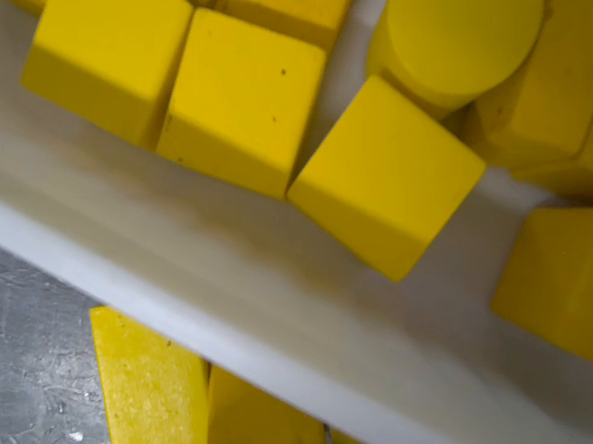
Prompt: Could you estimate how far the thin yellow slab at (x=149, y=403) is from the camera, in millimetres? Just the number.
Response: 101

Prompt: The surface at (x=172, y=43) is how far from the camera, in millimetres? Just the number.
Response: 88

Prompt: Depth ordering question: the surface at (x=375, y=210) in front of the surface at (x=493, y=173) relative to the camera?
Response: Yes

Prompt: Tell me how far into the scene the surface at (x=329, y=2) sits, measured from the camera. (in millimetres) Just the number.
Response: 101

